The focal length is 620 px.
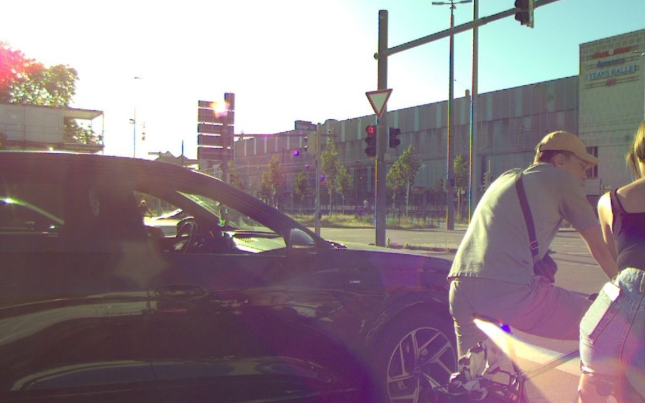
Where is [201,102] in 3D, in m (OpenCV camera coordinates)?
(-6.31, -5.02, 32.96)

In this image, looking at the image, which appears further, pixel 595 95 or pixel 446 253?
pixel 595 95

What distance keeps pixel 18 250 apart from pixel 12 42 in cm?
7252

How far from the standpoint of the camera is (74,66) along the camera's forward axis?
68181 mm

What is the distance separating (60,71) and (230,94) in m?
39.1

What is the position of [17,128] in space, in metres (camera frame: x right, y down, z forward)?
(-21.85, -5.02, 45.44)

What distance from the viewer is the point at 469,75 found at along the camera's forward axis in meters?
19.6

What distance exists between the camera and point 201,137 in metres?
33.0

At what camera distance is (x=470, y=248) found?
2.51 meters

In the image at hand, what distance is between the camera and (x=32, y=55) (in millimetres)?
69205

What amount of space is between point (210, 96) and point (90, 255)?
30934 millimetres

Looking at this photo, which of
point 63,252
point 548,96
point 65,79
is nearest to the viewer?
point 63,252

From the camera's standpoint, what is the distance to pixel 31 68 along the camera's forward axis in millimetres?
64848

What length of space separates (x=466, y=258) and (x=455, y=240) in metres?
0.08

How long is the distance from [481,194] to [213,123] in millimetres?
31583

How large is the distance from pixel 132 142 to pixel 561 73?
5390 centimetres

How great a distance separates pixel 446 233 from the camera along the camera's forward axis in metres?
2.48

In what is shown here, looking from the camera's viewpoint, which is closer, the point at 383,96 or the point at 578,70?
the point at 383,96

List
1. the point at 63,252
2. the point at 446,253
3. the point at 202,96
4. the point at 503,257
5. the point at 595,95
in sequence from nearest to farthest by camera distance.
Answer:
the point at 503,257 → the point at 446,253 → the point at 63,252 → the point at 202,96 → the point at 595,95

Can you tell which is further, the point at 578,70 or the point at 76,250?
the point at 578,70

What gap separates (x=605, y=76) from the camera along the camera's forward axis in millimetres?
69351

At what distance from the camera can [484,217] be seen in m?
2.53

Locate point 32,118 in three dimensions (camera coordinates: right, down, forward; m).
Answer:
(-20.96, -5.77, 45.97)
